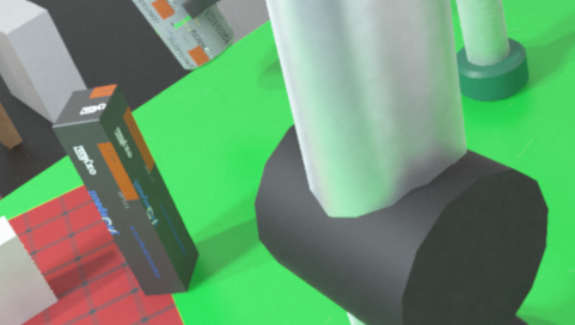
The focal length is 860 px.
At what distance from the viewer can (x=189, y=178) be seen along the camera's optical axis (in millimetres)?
871

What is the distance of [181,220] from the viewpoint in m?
0.745

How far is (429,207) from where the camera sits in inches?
15.91

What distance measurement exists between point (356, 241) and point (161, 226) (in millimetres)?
314

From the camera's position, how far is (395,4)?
362 mm

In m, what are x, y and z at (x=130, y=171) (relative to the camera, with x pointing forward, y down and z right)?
(0.667, 0.007, -0.122)

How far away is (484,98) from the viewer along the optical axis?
824 millimetres

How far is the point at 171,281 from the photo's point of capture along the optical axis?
0.733m

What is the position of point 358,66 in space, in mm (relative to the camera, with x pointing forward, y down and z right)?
(376, -42, 31)

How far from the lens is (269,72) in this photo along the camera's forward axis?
3.245 ft

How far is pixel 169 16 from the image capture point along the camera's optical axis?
85.5 centimetres

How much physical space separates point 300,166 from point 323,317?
0.798 ft
